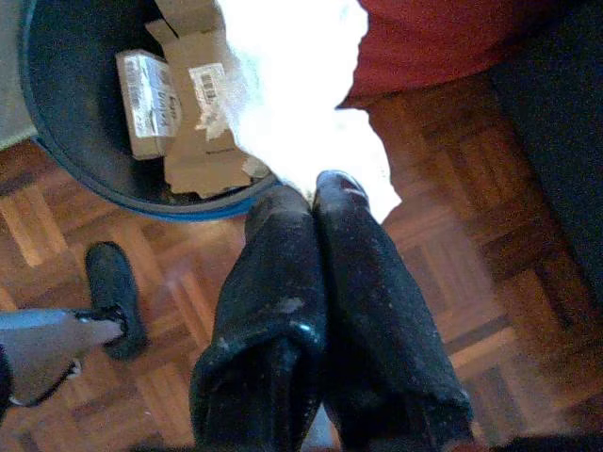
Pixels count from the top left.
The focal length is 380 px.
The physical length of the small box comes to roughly 12.8 centimeters.
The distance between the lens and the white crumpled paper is 10.6 centimeters.
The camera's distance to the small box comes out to 46.0 centimeters.
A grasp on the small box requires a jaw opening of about 6.4 centimeters.
